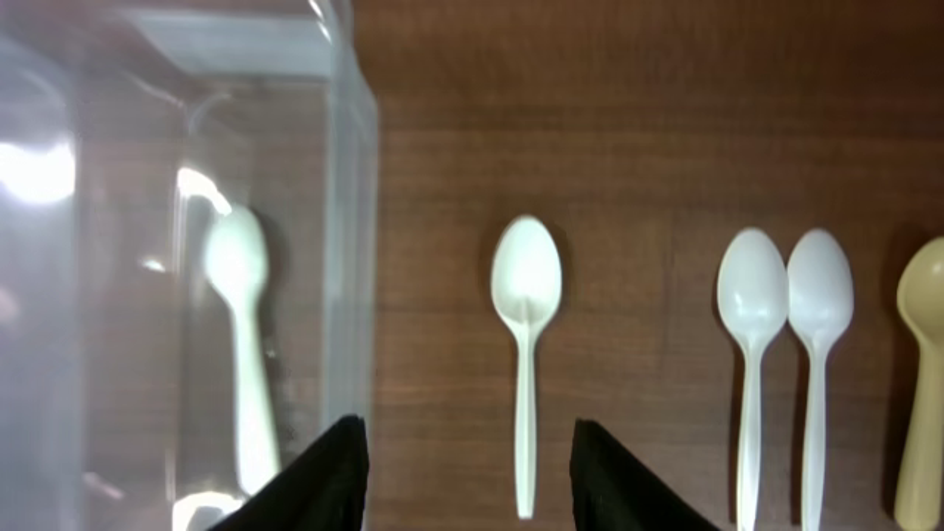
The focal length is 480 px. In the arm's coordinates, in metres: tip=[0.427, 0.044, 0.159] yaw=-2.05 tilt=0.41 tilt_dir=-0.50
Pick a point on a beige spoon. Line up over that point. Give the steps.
Beige spoon: pixel (921, 339)
Where the gripper would land: (465, 321)
Gap right in the image ≈ 0.242 m
Gap up in the image ≈ -0.006 m
Image right, in the arm's axes = (cos(yaw), sin(yaw)) = (cos(-2.05), sin(-2.05)) = (-0.461, -0.887)
Image up, in the arm's axes = (-sin(yaw), cos(yaw)) = (0.887, -0.461)
Move = gap right · image right + gap up · image up = 0.242 · (-0.461, -0.887) + (-0.006) · (0.887, -0.461) = (-0.117, -0.212) m
Goal = tip + move = (0.427, 0.044) + (-0.117, -0.212) = (0.310, -0.168) m
Distance to move = √((-0.117)² + (-0.212)²) = 0.242 m
Lined up before moving (within 0.02 m)? 0.242 ≥ 0.02, so no
